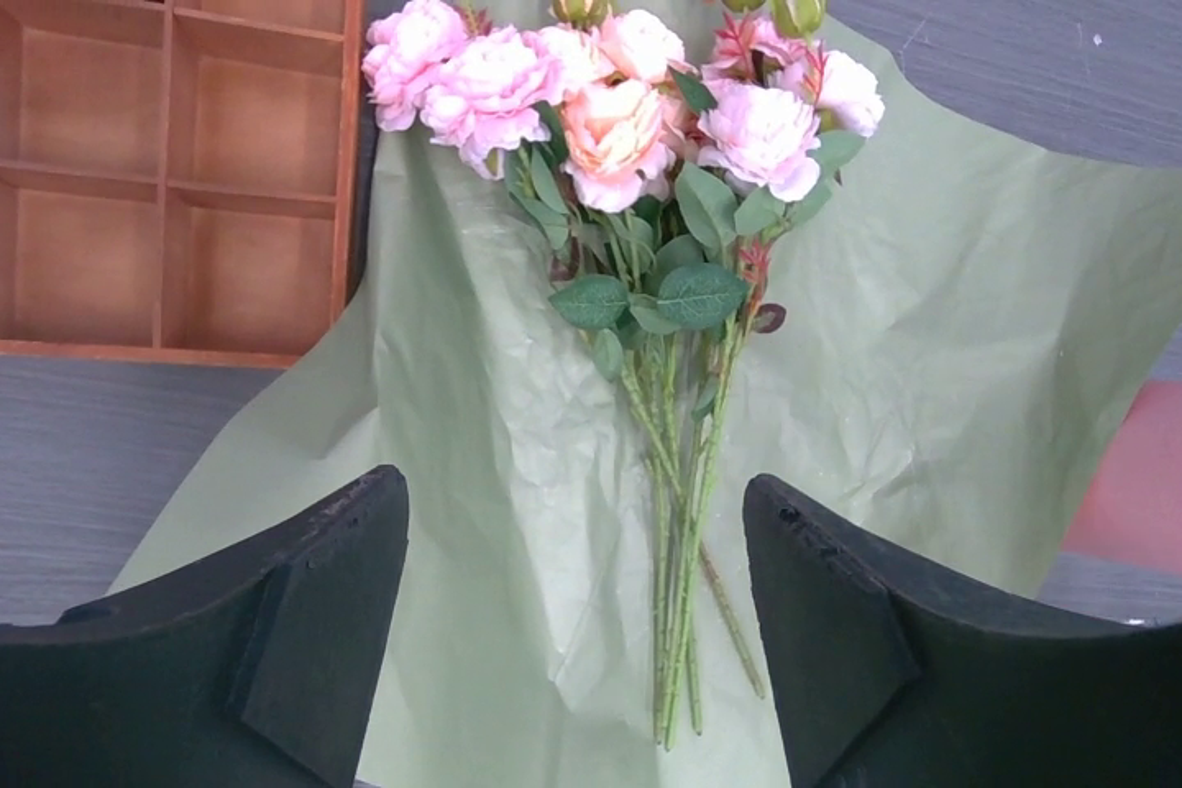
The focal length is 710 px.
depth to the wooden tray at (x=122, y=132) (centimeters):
37.6
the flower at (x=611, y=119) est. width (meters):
0.049
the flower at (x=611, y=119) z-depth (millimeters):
363
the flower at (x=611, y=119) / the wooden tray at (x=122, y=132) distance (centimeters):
26.2
